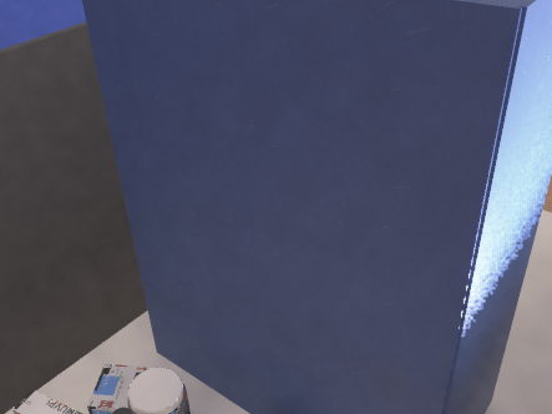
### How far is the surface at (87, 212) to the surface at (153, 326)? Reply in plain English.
They're about 15.7 in apart.

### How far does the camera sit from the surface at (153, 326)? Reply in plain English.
The camera is 40.9 in from the surface at (153, 326).

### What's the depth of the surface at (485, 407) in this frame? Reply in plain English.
Roughly 37.3 in.

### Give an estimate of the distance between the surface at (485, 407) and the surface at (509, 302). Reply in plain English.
My estimate is 9.5 in.

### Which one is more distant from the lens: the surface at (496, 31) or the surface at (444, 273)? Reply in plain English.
The surface at (444, 273) is the more distant one.

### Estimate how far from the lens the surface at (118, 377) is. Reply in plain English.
39.5 in from the camera.

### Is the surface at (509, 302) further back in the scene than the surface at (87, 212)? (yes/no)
no

